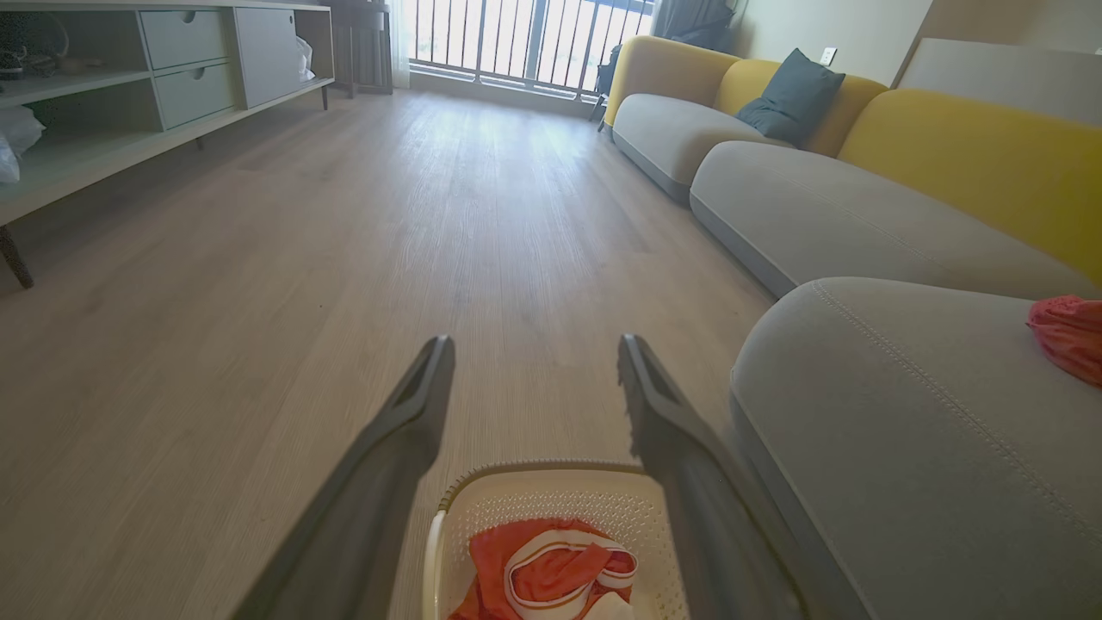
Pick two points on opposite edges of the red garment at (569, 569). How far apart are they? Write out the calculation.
Real size: about 18.7 cm
Edges: (476, 569), (634, 569)
Size in the image = 634 - 476 = 158 px
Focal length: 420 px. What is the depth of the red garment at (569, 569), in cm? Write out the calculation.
Depth = focal length * real size / size in the image = 420 * 18.7 / 158 = 49.7 cm
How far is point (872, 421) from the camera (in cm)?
47.4
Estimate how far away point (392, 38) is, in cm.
279.8
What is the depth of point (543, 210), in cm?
155.4
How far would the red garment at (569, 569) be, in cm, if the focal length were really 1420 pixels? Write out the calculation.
Depth = focal length * real size / size in the image = 1420 * 18.7 / 158 = 168.1 cm
